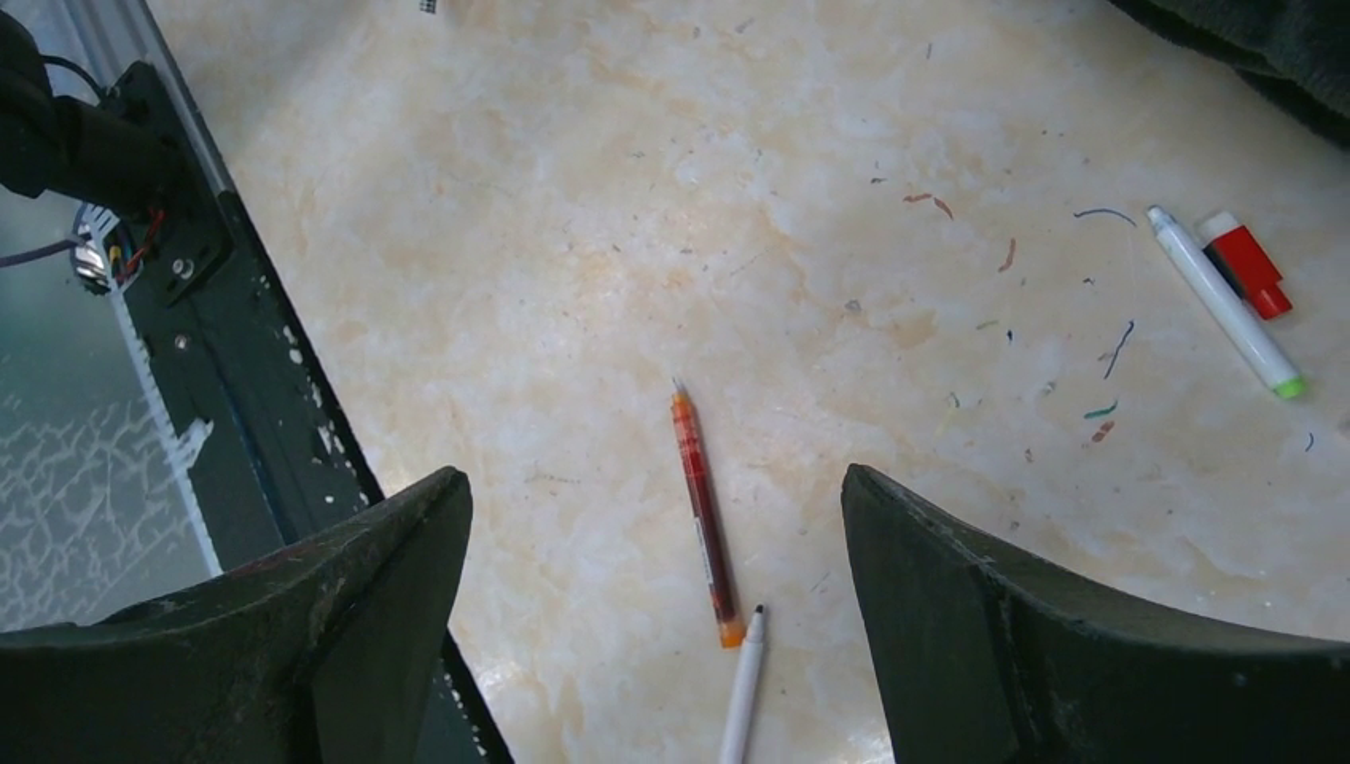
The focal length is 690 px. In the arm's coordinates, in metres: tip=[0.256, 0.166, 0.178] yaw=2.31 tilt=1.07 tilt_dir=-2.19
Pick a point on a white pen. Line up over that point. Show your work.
White pen: at (1258, 349)
Where the gripper would land: (795, 491)
Offset right in the picture ≈ 0.170 m
Offset up in the picture ≈ 0.050 m
Picture right, in the arm's axes = (cos(yaw), sin(yaw)) = (cos(2.31), sin(2.31)) = (-0.674, 0.739)
Picture up, in the arm's axes = (-sin(yaw), cos(yaw)) = (-0.739, -0.674)
Move = offset right × picture right + offset up × picture up = 0.170 × (-0.674, 0.739) + 0.050 × (-0.739, -0.674) = (-0.152, 0.092) m
Target = tip + move = (0.256, 0.166) + (-0.152, 0.092) = (0.104, 0.258) m
Distance to move = √((-0.152)² + 0.092²) = 0.178 m
Lined up before moving (within 0.02 m)? 0.178 ≥ 0.02, so no
